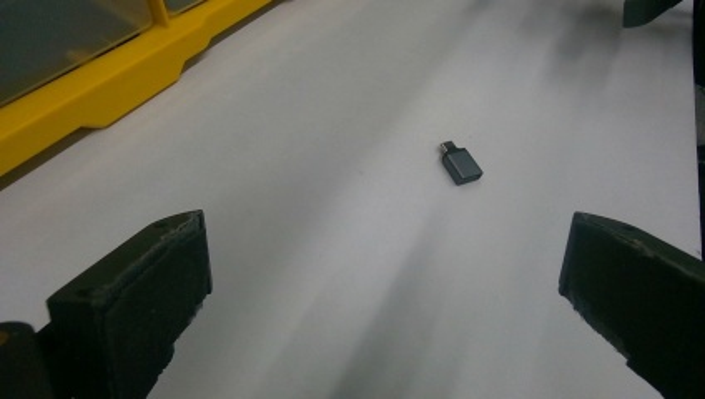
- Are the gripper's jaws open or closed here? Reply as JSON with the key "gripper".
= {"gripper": "open"}
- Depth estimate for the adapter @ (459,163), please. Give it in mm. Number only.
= 190
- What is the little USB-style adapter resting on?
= a pale, whitish surface
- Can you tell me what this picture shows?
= A camera view between two dark gripper fingers looks down on a pale surface with a small dark item that has a metal plug, and a yellow-framed object sits in the upper left corner.
